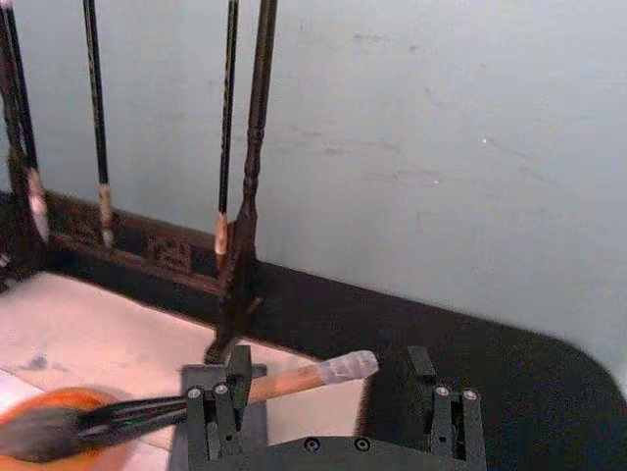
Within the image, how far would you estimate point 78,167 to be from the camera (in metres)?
0.568

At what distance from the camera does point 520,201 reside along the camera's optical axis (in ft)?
1.359

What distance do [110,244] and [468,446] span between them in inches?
14.05

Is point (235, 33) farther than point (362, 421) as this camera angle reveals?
No

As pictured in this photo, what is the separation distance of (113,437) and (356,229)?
1.088 ft

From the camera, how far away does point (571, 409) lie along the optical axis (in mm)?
358

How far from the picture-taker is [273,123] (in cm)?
45.8

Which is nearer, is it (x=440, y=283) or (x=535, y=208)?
(x=535, y=208)

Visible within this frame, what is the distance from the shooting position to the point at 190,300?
1.389 feet

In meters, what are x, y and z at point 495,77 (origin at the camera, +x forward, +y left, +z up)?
(0.376, -0.181, 0.156)

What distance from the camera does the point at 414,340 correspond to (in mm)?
418

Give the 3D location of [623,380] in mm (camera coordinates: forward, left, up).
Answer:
(454, -371, -171)

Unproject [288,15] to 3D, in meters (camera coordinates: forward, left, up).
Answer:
(0.408, 0.024, 0.235)

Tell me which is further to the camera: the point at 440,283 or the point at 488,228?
the point at 440,283

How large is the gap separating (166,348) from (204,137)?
26.6cm

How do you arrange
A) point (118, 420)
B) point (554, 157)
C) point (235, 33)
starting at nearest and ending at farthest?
point (118, 420)
point (235, 33)
point (554, 157)

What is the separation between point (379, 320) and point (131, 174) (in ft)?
1.297

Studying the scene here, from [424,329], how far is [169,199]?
0.380m

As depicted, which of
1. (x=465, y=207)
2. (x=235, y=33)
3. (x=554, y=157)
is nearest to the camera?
(x=235, y=33)

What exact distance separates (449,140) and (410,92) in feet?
0.214

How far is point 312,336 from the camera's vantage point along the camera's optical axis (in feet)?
1.327

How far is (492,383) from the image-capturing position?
0.376 metres

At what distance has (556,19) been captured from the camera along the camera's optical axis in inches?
13.59
